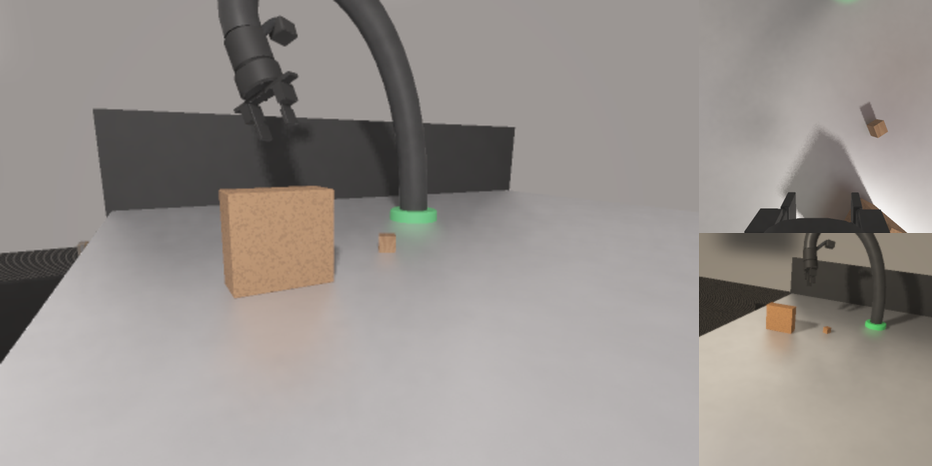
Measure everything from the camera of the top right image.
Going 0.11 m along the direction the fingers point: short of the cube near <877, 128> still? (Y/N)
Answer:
Y
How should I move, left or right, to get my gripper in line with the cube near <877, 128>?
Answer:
The side of the gripper that the cube near <877, 128> is on is the right.
